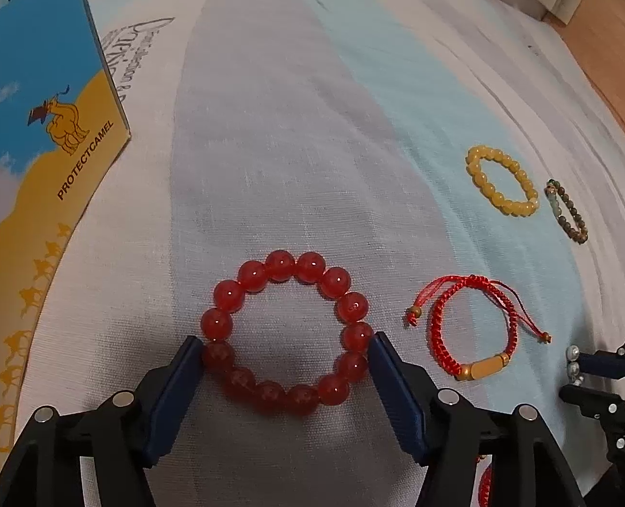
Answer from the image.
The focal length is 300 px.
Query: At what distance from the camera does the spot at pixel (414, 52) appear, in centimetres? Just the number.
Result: 28.3
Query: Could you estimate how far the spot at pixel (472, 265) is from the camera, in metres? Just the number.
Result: 0.154
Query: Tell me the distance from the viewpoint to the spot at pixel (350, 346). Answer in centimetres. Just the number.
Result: 12.2
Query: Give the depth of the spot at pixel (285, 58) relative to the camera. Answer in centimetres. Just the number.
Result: 21.8
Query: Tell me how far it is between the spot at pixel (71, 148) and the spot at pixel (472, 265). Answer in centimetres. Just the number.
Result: 22.0
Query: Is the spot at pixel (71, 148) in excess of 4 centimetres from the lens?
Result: yep
